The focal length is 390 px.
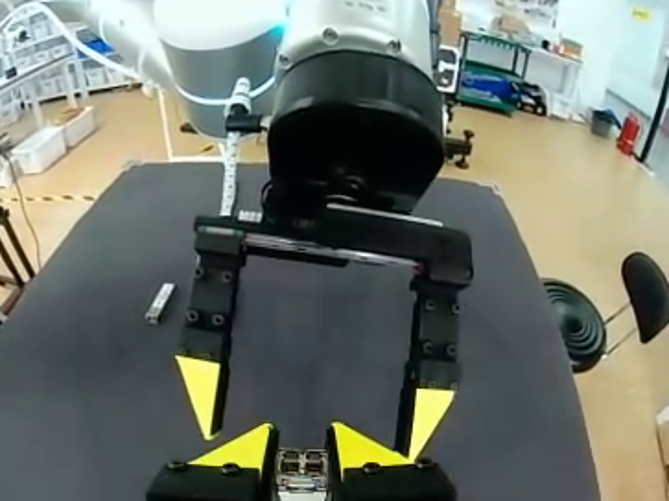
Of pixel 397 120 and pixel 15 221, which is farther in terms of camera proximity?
pixel 15 221

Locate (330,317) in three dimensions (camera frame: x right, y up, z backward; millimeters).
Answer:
(-4, -70, -400)

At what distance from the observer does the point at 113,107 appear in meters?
3.340

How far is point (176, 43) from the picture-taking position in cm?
24.6

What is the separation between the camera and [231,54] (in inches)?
10.09

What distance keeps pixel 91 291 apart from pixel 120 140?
9.090 feet

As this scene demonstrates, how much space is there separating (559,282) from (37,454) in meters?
1.231

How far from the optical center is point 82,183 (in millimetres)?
2148

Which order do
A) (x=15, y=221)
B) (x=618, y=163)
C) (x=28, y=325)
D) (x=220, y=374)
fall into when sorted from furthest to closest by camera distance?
(x=618, y=163), (x=15, y=221), (x=28, y=325), (x=220, y=374)

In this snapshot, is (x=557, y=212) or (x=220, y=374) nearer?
(x=220, y=374)

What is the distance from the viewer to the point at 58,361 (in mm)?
327

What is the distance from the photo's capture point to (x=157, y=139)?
8.600 feet

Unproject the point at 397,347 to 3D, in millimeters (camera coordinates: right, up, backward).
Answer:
(63, -95, -375)

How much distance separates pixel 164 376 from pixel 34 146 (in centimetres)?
304.9

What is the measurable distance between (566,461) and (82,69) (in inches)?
198.56

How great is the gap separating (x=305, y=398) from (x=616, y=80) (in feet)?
16.134

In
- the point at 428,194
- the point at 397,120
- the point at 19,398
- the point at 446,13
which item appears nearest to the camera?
the point at 397,120

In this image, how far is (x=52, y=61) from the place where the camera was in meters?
2.490

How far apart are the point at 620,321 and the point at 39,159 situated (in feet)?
12.462

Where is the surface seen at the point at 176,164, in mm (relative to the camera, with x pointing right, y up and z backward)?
(-281, 159, -648)

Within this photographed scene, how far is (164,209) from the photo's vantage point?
542mm

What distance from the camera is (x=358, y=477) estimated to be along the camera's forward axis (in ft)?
0.252

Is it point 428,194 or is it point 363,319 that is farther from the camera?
point 428,194
